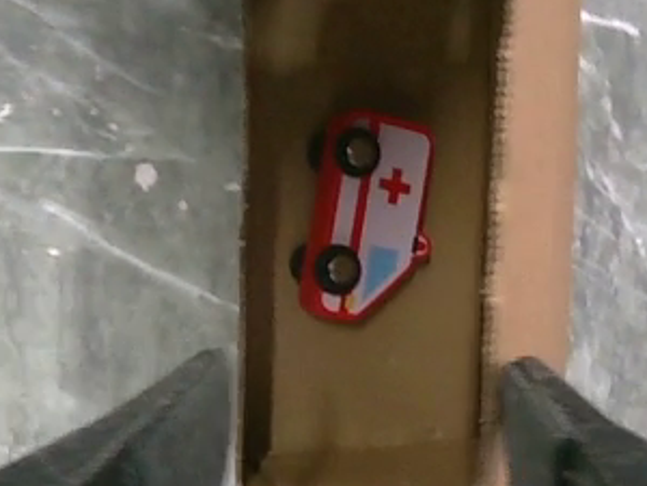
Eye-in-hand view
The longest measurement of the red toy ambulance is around 70mm.
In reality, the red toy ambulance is 38mm wide.
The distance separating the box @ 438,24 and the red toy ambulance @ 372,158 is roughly 60mm.
